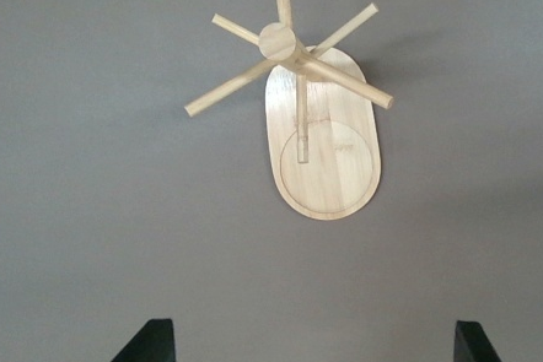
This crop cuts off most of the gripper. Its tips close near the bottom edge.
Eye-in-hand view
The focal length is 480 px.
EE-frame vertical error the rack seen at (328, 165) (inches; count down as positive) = -1.2
